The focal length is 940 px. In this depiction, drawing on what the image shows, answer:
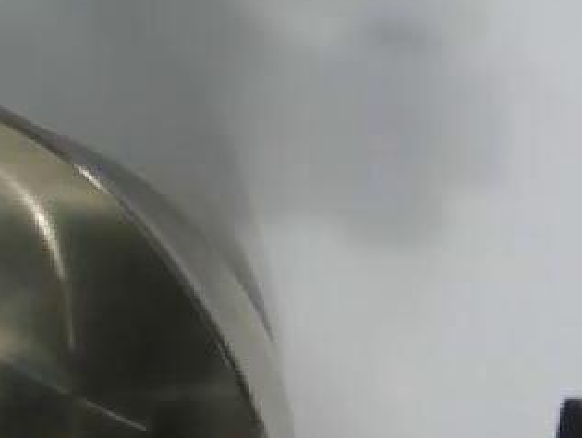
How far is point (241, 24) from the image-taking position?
0.271 metres

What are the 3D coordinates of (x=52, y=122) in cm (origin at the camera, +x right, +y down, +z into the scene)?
(-7.4, -3.0, 28.9)

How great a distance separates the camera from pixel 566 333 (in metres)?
0.255

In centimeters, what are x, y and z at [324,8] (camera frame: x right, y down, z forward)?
(0.9, -5.8, 26.5)

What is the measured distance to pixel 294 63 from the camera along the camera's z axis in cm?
26.8

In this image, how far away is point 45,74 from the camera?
28.8cm

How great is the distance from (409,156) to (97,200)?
8.9 cm

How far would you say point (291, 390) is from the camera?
0.900 feet

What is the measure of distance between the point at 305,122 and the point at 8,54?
98 millimetres

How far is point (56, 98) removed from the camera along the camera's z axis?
28.7 cm

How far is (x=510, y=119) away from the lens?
0.254 meters

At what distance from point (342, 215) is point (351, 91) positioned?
34mm

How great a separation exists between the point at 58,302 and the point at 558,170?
0.480 ft

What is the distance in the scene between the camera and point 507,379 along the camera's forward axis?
0.259 metres

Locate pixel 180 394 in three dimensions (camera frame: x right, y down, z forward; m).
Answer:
(-0.032, 0.051, 0.275)

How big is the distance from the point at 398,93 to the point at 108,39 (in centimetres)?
8.8

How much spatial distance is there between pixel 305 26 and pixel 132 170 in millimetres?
67

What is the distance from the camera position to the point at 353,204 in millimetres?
266
